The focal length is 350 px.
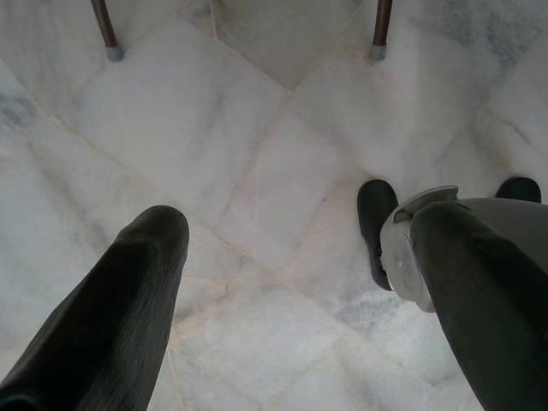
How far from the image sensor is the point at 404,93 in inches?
22.72

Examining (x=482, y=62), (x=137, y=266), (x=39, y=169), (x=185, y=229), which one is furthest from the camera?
(x=39, y=169)

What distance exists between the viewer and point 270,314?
0.623 metres

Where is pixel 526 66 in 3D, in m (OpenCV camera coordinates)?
(0.408, -0.228, 0.560)

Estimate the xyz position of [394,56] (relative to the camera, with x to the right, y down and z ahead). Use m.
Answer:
(0.197, -0.251, 0.576)

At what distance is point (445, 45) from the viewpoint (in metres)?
0.569

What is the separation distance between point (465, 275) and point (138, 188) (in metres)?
0.624

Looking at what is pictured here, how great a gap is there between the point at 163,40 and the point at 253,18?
16.3cm

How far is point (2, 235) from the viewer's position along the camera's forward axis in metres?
0.656

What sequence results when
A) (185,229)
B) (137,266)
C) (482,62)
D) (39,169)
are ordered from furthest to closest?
(39,169)
(482,62)
(185,229)
(137,266)

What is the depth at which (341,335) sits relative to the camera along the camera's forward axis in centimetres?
61.4

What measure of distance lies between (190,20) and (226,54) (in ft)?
0.290

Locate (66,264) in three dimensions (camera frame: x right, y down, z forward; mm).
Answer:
(-398, 111, 650)

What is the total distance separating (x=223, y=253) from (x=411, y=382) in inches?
15.97

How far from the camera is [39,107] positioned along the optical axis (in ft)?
2.051

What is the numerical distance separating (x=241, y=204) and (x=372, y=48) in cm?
34.1

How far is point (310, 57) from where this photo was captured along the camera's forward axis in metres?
0.588

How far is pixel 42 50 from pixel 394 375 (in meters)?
0.860

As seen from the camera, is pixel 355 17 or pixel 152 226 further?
pixel 355 17

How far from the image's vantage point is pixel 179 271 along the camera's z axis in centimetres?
9.4

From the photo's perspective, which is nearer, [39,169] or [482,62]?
[482,62]

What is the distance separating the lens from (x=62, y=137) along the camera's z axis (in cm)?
62.6
